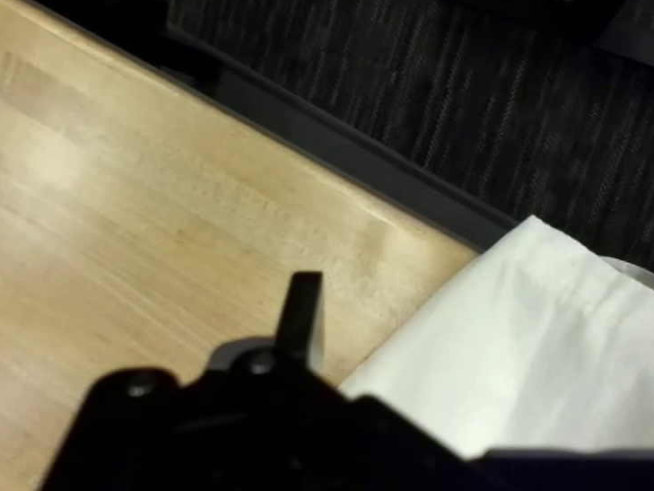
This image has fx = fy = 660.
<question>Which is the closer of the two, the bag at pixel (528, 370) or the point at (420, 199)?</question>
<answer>the bag at pixel (528, 370)</answer>
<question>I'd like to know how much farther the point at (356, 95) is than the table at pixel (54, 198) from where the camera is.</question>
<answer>96.2 centimetres</answer>
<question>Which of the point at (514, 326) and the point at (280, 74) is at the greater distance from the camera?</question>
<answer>the point at (280, 74)</answer>
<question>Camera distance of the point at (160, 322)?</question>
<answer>36.4 centimetres</answer>
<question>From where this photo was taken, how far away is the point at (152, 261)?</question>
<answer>36.2 centimetres</answer>
